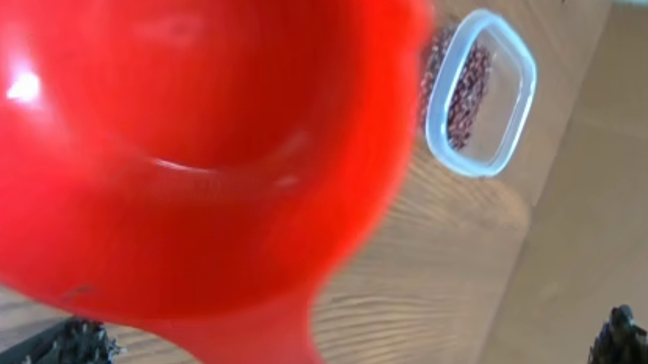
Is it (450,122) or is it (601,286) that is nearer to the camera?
(450,122)

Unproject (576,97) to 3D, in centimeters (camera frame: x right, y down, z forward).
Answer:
(41.9, -14.0, 81.0)

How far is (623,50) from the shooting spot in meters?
0.785

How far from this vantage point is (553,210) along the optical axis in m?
0.807

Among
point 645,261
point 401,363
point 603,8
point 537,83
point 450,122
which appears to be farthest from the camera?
point 603,8

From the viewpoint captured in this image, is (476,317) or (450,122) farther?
(476,317)

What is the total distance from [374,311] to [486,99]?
0.238 m

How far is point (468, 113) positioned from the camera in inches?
17.19

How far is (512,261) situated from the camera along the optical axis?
806mm

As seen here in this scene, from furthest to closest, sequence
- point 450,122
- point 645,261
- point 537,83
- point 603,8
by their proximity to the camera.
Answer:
point 603,8 → point 645,261 → point 537,83 → point 450,122

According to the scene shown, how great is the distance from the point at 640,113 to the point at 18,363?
2.874ft

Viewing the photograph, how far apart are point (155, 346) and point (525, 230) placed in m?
0.646

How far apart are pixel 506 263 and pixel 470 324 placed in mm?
117

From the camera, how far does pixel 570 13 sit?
68.1cm

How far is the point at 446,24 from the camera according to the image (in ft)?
1.501

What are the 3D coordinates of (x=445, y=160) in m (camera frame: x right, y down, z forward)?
(0.096, -0.017, 0.394)

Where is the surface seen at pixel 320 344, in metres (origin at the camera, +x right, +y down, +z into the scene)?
(-0.003, 0.146, 0.464)

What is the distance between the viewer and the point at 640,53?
76.8cm

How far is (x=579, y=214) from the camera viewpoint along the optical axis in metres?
0.781

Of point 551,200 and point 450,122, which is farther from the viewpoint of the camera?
point 551,200

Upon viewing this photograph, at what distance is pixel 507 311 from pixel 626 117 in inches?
14.37

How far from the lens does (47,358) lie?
0.266 ft

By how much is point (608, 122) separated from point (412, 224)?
467mm
